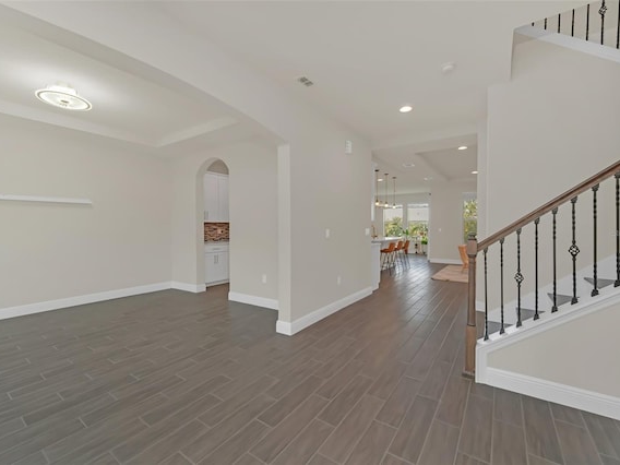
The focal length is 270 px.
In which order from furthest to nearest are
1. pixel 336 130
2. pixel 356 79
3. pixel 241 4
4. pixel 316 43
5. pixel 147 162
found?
pixel 147 162 > pixel 336 130 > pixel 356 79 > pixel 316 43 > pixel 241 4

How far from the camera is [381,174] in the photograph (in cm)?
828

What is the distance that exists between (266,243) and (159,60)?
2904 millimetres

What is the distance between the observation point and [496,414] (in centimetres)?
192

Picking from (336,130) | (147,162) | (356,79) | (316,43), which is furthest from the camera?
(147,162)

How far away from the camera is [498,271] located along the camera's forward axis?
3.49 metres

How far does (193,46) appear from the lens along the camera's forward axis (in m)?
2.26

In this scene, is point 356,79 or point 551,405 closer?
point 551,405

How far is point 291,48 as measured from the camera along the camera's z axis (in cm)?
247

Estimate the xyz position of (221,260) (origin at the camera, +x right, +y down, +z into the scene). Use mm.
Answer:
(-2037, 634, 6084)

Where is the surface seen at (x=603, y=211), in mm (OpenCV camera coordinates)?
(3235, -235, 3120)

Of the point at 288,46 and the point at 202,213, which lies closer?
the point at 288,46

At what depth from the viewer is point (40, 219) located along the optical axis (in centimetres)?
407

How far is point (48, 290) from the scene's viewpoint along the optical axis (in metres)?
4.12

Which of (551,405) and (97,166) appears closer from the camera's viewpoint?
(551,405)

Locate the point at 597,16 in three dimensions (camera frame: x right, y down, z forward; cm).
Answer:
(334, -251, 328)

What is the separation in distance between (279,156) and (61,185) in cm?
377

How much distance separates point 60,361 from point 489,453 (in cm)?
359

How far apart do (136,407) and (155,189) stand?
461 cm

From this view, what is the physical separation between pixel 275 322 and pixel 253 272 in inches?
45.4

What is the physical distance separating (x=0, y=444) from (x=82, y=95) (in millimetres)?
3540

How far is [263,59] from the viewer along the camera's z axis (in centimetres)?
263

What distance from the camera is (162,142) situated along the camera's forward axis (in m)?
4.88
